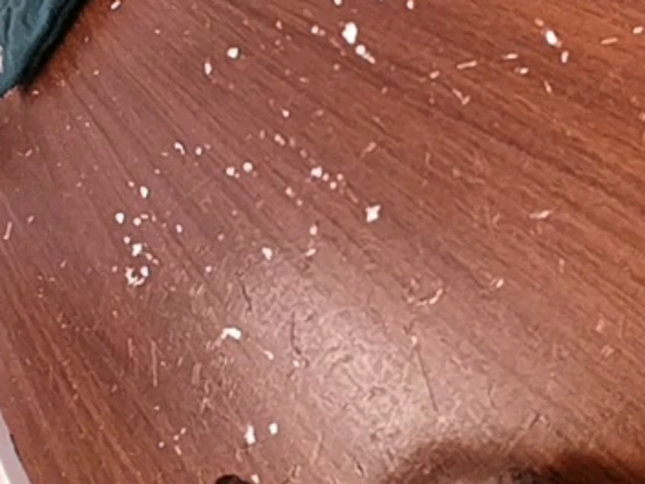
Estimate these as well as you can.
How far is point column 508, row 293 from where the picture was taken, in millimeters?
105 mm
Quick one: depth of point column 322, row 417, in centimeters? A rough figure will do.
13 cm
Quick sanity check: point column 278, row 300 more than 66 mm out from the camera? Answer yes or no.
yes
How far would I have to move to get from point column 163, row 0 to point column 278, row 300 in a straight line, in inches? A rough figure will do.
5 in
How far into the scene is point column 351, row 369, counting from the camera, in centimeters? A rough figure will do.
12 cm
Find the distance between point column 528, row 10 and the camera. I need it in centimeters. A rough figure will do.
11 cm
